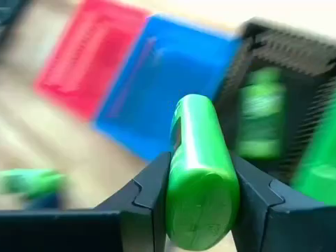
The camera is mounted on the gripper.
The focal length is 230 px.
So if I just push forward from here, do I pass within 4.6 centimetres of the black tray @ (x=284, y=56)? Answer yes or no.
No

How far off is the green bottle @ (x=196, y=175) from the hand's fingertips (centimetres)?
About 3.8 centimetres

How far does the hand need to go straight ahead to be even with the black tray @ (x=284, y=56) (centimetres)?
About 16.6 centimetres

